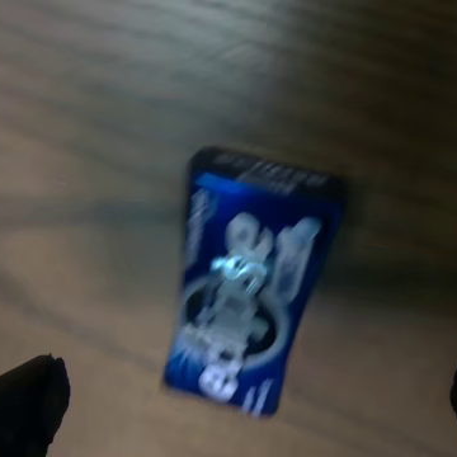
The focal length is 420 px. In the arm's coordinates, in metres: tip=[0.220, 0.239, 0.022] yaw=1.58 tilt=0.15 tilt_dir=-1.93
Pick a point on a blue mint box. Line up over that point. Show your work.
Blue mint box: pixel (264, 203)
Spot straight below the gripper: (271, 330)
Error right in the picture: about -0.003 m
Error up in the picture: about 0.035 m
Picture right, in the arm's axes = (cos(yaw), sin(yaw)) = (cos(1.58), sin(1.58)) = (-0.009, 1.000)
Picture up, in the arm's axes = (-sin(yaw), cos(yaw)) = (-1.000, -0.009)
Move = error right * picture right + error up * picture up = -0.003 * (-0.009, 1.000) + 0.035 * (-1.000, -0.009) = (-0.035, -0.003) m
New position = tip + move = (0.220, 0.239) + (-0.035, -0.003) = (0.185, 0.236) m
Distance to move = sqrt((-0.035)^2 + (-0.003)^2) = 0.035 m
Lined up before the move (within 0.02 m)? 0.035 >= 0.02, so no
